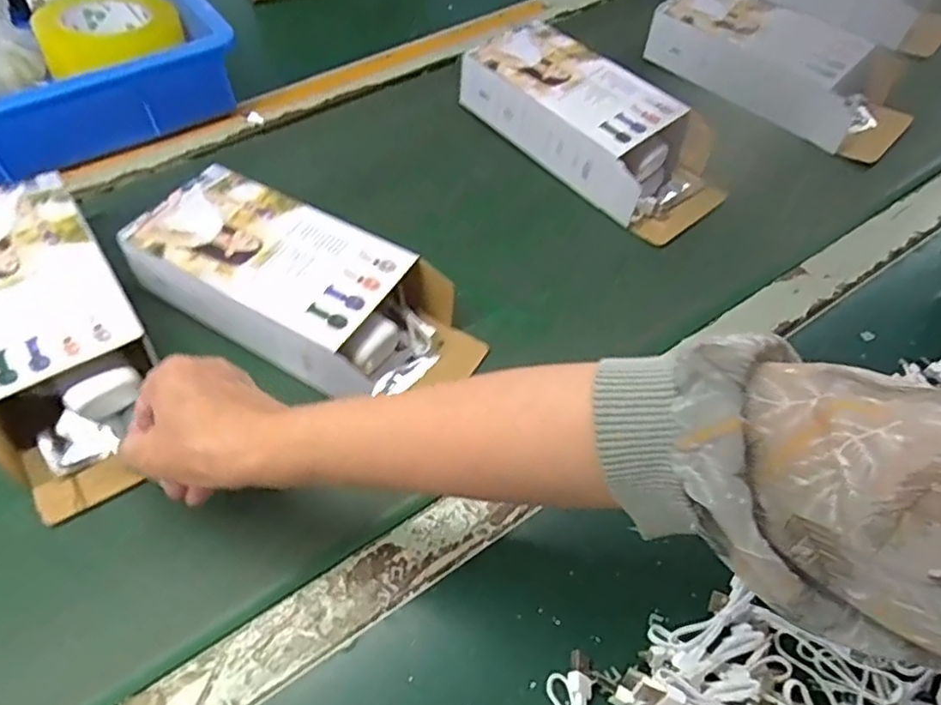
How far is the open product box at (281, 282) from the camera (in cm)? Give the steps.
Opposite edges: (159, 202), (461, 378)
Real span ≈ 25.5 cm
Apparent span = √((461 - 159)² + (378 - 202)²) = 350 px
Focal length ≈ 660 px
Depth = focal length · real span / apparent span = 660 · 25.5 / 350 = 48.1 cm
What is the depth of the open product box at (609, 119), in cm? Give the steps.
Opposite edges: (485, 40), (714, 209)
Real span ≈ 25.6 cm
Apparent span = √((714 - 485)² + (209 - 40)²) = 285 px
Depth = focal length · real span / apparent span = 660 · 25.6 / 285 = 59.3 cm
